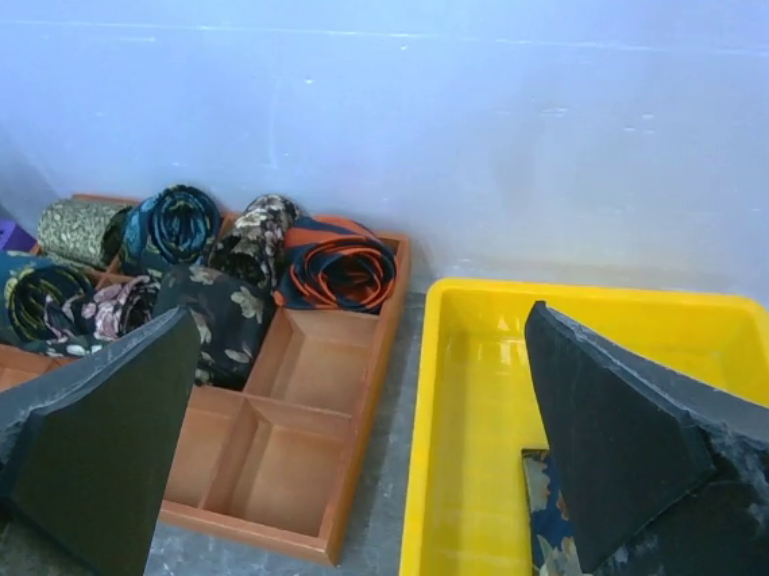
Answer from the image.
viewer distance to the yellow tray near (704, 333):
44.1 cm
the yellow tray lateral offset from jaws:
25.9 cm to the right
